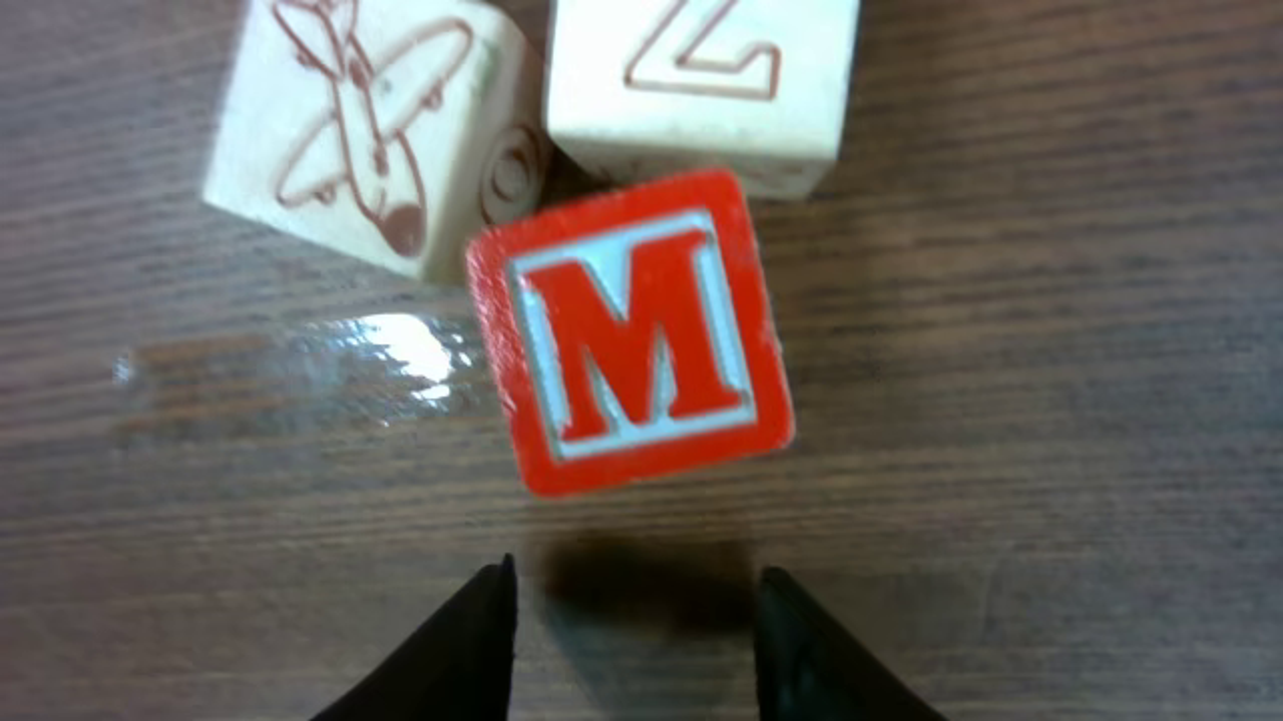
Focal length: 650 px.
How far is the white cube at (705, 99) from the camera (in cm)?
6.6
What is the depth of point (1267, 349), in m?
0.087
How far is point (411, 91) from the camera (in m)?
0.069
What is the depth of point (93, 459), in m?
0.113
